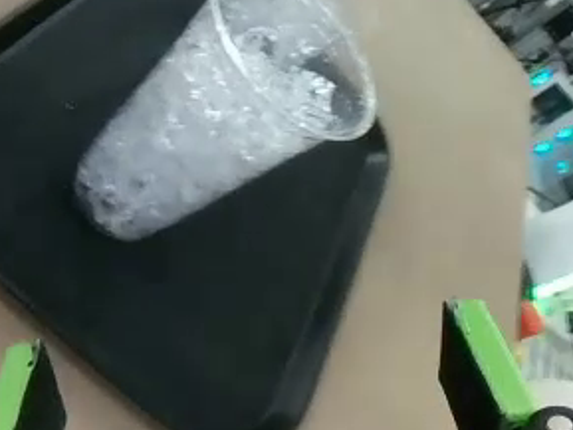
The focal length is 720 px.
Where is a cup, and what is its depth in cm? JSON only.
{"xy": [211, 98], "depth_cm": 27.9}
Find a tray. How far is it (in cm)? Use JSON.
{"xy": [207, 320], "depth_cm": 38.3}
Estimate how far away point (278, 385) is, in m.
0.390
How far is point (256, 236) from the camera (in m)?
0.442
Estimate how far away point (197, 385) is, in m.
0.355
